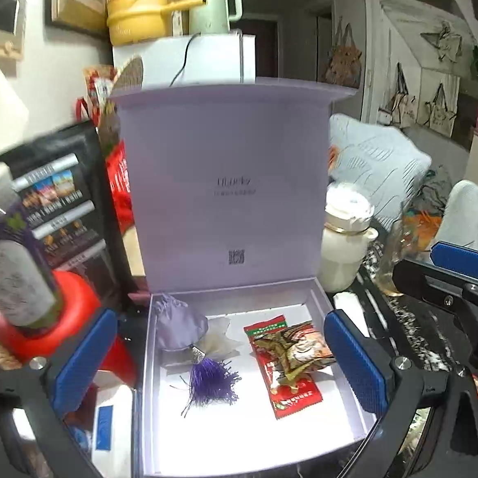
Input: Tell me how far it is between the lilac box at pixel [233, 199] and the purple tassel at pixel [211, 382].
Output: 19.5 cm
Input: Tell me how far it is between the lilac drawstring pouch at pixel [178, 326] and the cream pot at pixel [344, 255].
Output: 22.7 cm
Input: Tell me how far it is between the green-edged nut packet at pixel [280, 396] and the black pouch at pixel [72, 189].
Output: 31.3 cm
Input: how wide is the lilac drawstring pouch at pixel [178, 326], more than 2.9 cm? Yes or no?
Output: yes
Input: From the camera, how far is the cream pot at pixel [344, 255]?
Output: 30.3 cm
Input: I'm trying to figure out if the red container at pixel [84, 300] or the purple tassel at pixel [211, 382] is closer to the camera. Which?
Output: the red container
